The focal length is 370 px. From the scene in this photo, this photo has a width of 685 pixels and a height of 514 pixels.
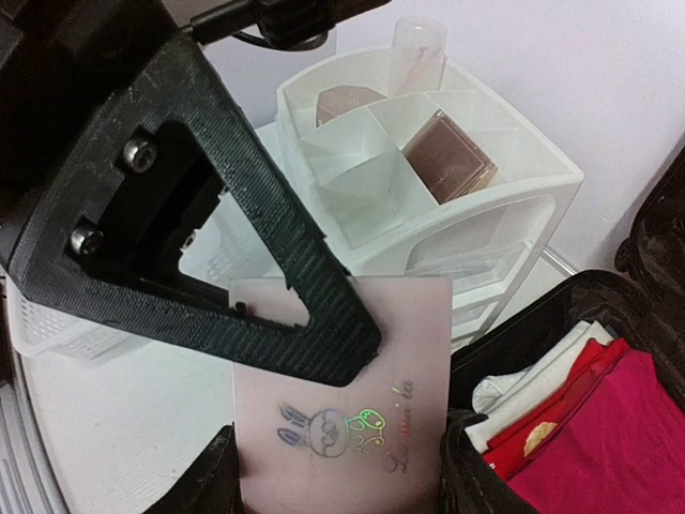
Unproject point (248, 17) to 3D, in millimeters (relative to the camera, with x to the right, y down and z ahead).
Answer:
(-26, -71, 92)

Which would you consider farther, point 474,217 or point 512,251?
point 512,251

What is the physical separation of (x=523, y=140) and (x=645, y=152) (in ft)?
0.968

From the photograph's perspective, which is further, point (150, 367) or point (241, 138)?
point (150, 367)

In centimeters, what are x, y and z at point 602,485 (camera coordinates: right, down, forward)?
(22.2, 18.9, 20.8)

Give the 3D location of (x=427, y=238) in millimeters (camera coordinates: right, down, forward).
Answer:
(52, -11, 203)

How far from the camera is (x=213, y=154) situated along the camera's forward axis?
0.063 m

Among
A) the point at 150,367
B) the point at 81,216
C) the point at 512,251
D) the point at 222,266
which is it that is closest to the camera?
the point at 81,216

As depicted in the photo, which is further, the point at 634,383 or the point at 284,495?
the point at 634,383

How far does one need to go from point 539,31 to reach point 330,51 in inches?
17.58

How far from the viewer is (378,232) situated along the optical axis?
0.241m

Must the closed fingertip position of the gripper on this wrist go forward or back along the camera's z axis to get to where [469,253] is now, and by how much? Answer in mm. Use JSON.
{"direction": "forward", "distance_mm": 138}

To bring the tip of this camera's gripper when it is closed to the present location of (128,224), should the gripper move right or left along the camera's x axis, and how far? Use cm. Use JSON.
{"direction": "left", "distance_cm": 4.6}

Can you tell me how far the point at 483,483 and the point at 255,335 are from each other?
0.056m

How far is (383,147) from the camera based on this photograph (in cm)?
25.2

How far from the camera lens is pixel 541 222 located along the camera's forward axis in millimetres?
227

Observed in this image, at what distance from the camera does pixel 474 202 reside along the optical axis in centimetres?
18.8

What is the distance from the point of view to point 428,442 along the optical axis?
79 mm

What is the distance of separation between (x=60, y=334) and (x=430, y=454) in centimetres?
35.8

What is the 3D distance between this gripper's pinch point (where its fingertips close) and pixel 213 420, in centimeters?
30.8

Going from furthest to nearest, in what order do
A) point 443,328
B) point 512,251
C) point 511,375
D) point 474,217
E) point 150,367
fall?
point 150,367 → point 511,375 → point 512,251 → point 474,217 → point 443,328

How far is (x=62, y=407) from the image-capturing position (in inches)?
13.06

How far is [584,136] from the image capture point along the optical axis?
1.359 feet

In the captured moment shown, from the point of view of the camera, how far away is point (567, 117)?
16.63 inches

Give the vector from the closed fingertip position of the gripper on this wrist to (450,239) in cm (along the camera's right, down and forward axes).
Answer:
(6.8, -6.2, 11.7)

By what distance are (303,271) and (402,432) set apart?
4.5 centimetres

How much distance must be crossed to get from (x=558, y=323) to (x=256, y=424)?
0.380 meters
